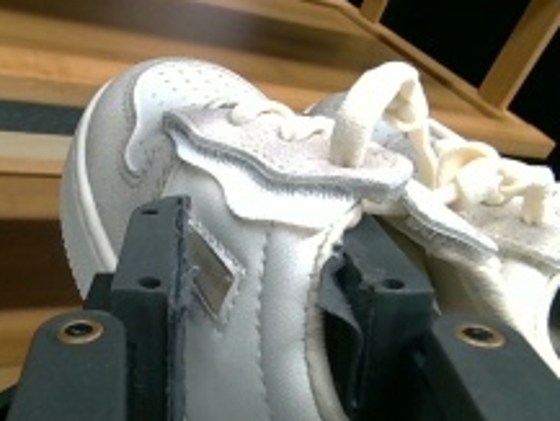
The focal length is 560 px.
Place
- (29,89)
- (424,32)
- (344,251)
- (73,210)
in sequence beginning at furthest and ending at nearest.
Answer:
(424,32)
(29,89)
(73,210)
(344,251)

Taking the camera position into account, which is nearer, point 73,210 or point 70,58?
point 73,210

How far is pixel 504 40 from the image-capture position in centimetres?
144.8

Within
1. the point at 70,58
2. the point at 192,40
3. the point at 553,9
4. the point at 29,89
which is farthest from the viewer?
the point at 553,9

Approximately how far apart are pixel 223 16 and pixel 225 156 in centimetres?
24.8

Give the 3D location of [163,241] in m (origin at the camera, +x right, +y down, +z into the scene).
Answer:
(-0.019, 0.005, 0.088)

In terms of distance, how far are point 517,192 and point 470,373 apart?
7.1 cm

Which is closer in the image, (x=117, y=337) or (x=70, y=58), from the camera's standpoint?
(x=117, y=337)

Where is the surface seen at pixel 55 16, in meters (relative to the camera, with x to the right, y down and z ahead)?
(-0.100, -0.086, 0.238)

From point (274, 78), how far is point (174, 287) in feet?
0.690

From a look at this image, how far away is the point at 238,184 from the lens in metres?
0.105

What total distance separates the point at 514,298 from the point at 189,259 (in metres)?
0.059

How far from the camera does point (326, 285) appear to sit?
0.092 m

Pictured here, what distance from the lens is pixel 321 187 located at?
0.104 meters

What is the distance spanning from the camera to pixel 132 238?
8.8 centimetres

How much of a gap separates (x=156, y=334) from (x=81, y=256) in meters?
0.070

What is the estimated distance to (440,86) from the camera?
375mm

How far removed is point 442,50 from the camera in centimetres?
154.6

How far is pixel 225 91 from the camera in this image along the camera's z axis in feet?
0.528

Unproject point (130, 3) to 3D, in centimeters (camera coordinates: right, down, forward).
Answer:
(-8.0, -11.0, 29.2)

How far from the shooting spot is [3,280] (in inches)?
13.24

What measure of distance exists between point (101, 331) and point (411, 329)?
4.2 centimetres

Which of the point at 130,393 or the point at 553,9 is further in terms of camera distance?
the point at 553,9
